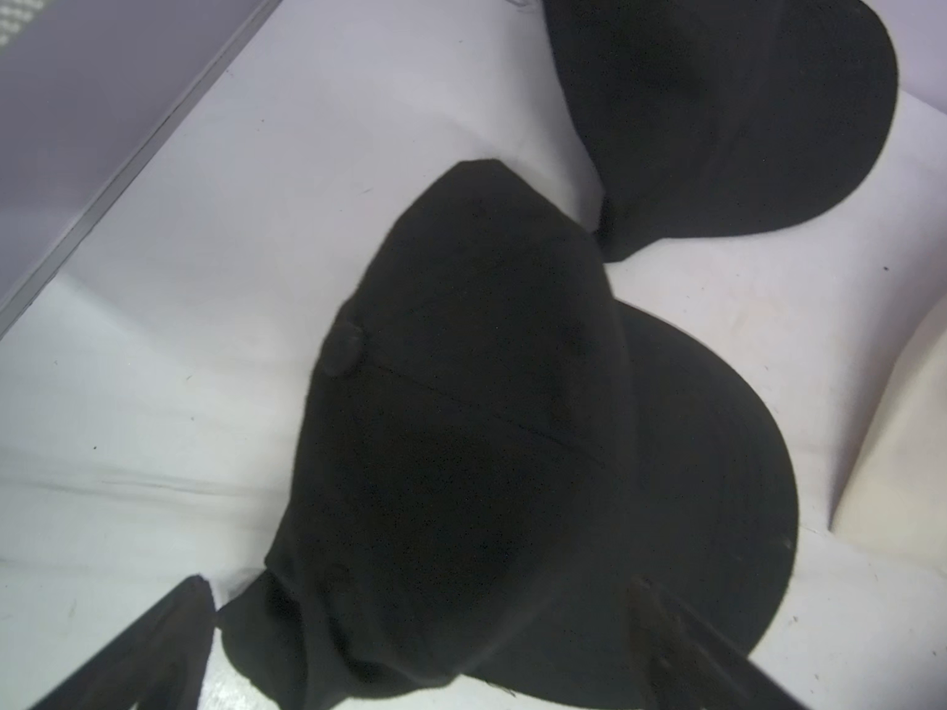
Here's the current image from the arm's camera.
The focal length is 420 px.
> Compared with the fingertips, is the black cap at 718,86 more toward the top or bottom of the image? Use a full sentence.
The black cap at 718,86 is closer to the top edge than the fingertips.
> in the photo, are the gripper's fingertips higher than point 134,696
Yes.
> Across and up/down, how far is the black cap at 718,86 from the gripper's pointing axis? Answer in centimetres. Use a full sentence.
The in-plane displacement from the gripper axis to the black cap at 718,86 amounts to 12.8 cm right and 10.8 cm up.
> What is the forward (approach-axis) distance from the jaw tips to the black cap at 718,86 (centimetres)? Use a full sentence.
The gripper's remaining advance to be level with the black cap at 718,86 is 14.9 cm.
